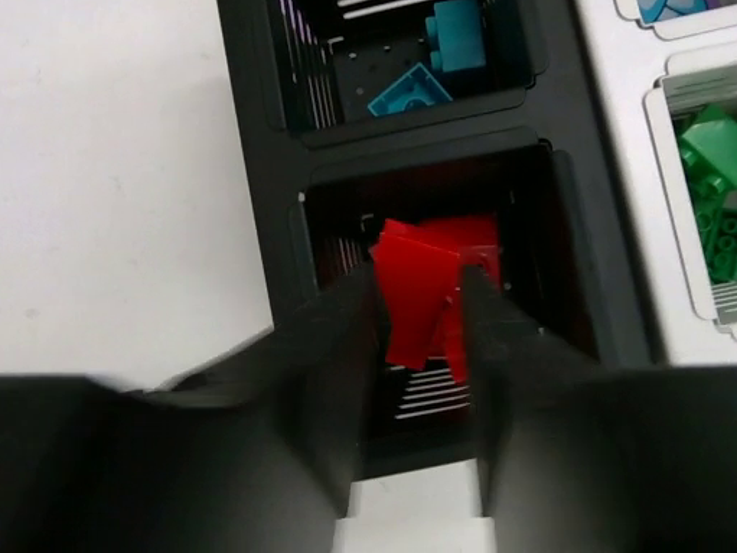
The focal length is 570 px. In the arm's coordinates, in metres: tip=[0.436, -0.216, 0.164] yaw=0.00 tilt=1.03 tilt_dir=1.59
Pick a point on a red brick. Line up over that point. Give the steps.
Red brick: at (413, 270)
Going straight down, the gripper lands at: (413, 276)
Offset right in the picture: about 0.000 m
Offset up in the picture: about 0.001 m
Picture right, in the arm's axes = (cos(yaw), sin(yaw)) = (cos(0.00), sin(0.00)) = (1.000, 0.000)
Picture up, in the arm's axes = (-sin(yaw), cos(yaw)) = (0.000, 1.000)
Move = offset right * picture right + offset up * picture up = 0.000 * (1.000, 0.000) + 0.001 * (0.000, 1.000) = (0.000, 0.001) m
New position = tip + move = (0.436, -0.216) + (0.000, 0.001) = (0.436, -0.215) m
Distance to move = sqrt(0.000^2 + 0.001^2) = 0.001 m
Lined up before moving (within 0.02 m)? 0.001 < 0.02, so yes
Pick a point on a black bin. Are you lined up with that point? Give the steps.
Black bin: at (404, 133)
Going straight down, the gripper lands at: (413, 276)
Offset right in the picture: about -0.004 m
Offset up in the picture: about 0.042 m
Picture right, in the arm's axes = (cos(yaw), sin(yaw)) = (cos(0.00), sin(0.00)) = (1.000, 0.000)
Picture up, in the arm's axes = (-sin(yaw), cos(yaw)) = (0.000, 1.000)
Move = offset right * picture right + offset up * picture up = -0.004 * (1.000, 0.000) + 0.042 * (0.000, 1.000) = (-0.004, 0.042) m
New position = tip + move = (0.436, -0.216) + (-0.004, 0.042) = (0.432, -0.174) m
Distance to move = sqrt((-0.004)^2 + 0.042^2) = 0.042 m
Lined up (within 0.02 m)? 0.042 >= 0.02, so no
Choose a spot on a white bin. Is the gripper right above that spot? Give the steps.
White bin: at (619, 77)
Going straight down, the gripper lands at: (413, 276)
Offset right in the picture: about 0.060 m
Offset up in the picture: about 0.058 m
Picture right, in the arm's axes = (cos(yaw), sin(yaw)) = (cos(0.00), sin(0.00)) = (1.000, 0.000)
Picture up, in the arm's axes = (-sin(yaw), cos(yaw)) = (0.000, 1.000)
Move = offset right * picture right + offset up * picture up = 0.060 * (1.000, 0.000) + 0.058 * (0.000, 1.000) = (0.060, 0.058) m
New position = tip + move = (0.436, -0.216) + (0.060, 0.058) = (0.496, -0.158) m
Distance to move = sqrt(0.060^2 + 0.058^2) = 0.083 m
Lined up (within 0.02 m)? 0.083 >= 0.02, so no
